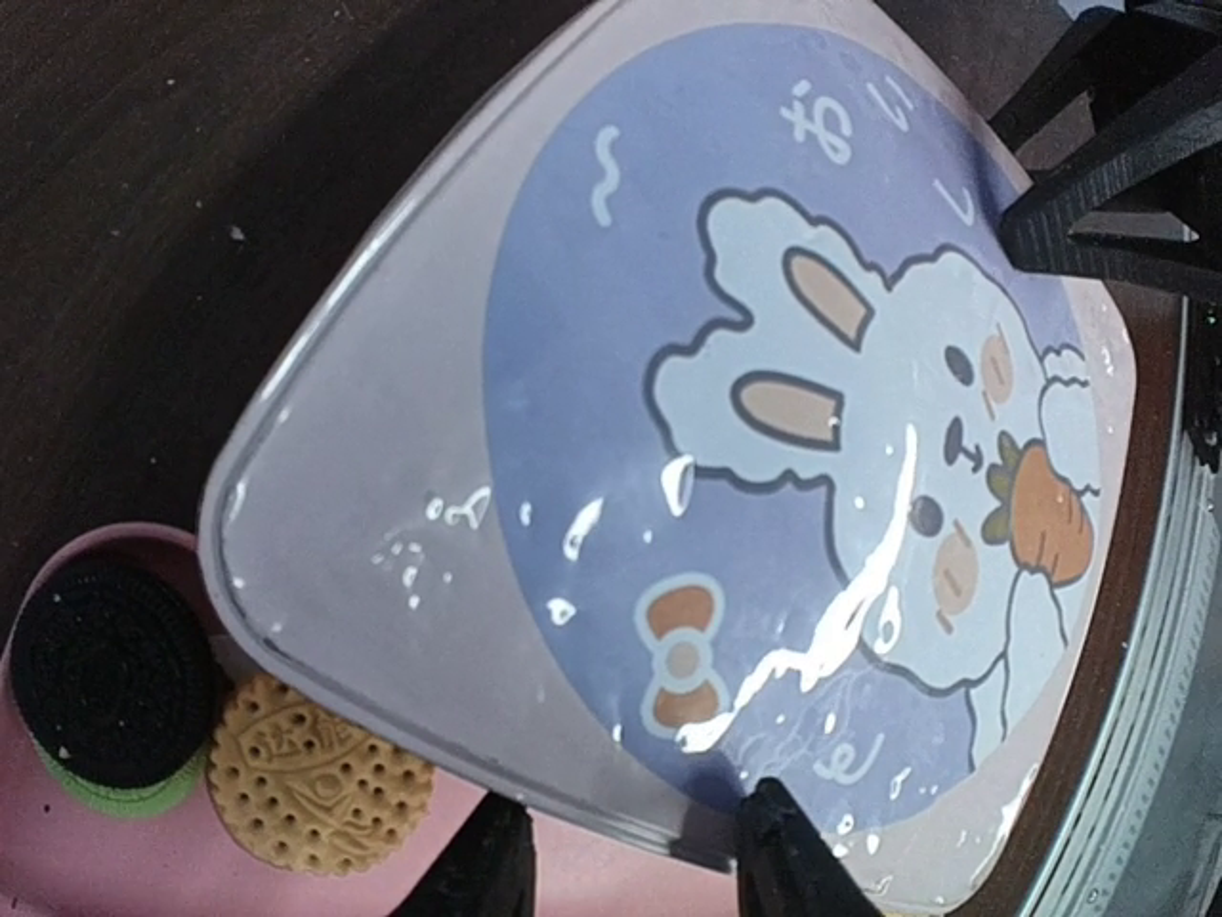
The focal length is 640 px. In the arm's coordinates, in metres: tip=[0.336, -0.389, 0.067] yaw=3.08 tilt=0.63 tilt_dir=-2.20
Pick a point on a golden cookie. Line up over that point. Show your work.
Golden cookie: pixel (319, 797)
Where the gripper would land: (634, 811)
Offset right in the image ≈ -0.052 m
Offset up in the image ≈ -0.010 m, after correcting for the viewing angle (in raw pixels, the point is above the landing spot)
Image right, in the arm's axes = (cos(yaw), sin(yaw)) = (cos(3.08), sin(3.08)) = (-0.998, 0.062)
Image up, in the arm's axes = (-sin(yaw), cos(yaw)) = (-0.062, -0.998)
Move = offset right · image right + offset up · image up = -0.052 · (-0.998, 0.062) + (-0.010) · (-0.062, -0.998) = (0.053, 0.007) m
Goal = tip + move = (0.336, -0.389) + (0.053, 0.007) = (0.389, -0.382) m
Distance to move = √(0.053² + 0.007²) = 0.053 m
Lined up before moving (within 0.02 m)? 0.053 ≥ 0.02, so no
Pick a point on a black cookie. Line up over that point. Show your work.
Black cookie: pixel (111, 669)
Where the gripper would land: (634, 811)
Offset right in the image ≈ -0.093 m
Offset up in the image ≈ 0.015 m
Image right, in the arm's axes = (cos(yaw), sin(yaw)) = (cos(3.08), sin(3.08)) = (-0.998, 0.062)
Image up, in the arm's axes = (-sin(yaw), cos(yaw)) = (-0.062, -0.998)
Move = offset right · image right + offset up · image up = -0.093 · (-0.998, 0.062) + 0.015 · (-0.062, -0.998) = (0.092, -0.021) m
Goal = tip + move = (0.336, -0.389) + (0.092, -0.021) = (0.428, -0.410) m
Distance to move = √(0.092² + (-0.021)²) = 0.094 m
Lined up before moving (within 0.02 m)? 0.094 ≥ 0.02, so no
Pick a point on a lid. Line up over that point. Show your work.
Lid: pixel (680, 467)
Where the gripper would land: (634, 811)
Offset right in the image ≈ 0.004 m
Offset up in the image ≈ 0.053 m
Image right, in the arm's axes = (cos(yaw), sin(yaw)) = (cos(3.08), sin(3.08)) = (-0.998, 0.062)
Image up, in the arm's axes = (-sin(yaw), cos(yaw)) = (-0.062, -0.998)
Move = offset right · image right + offset up · image up = 0.004 · (-0.998, 0.062) + 0.053 · (-0.062, -0.998) = (-0.007, -0.053) m
Goal = tip + move = (0.336, -0.389) + (-0.007, -0.053) = (0.329, -0.442) m
Distance to move = √((-0.007)² + (-0.053)²) = 0.053 m
Lined up before moving (within 0.02 m)? 0.053 ≥ 0.02, so no
